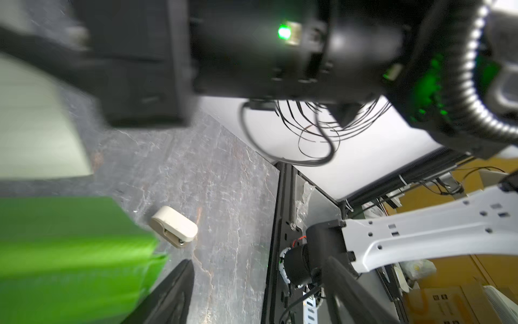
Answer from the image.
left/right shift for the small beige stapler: 11.6 cm left
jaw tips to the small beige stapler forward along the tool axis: 12.8 cm
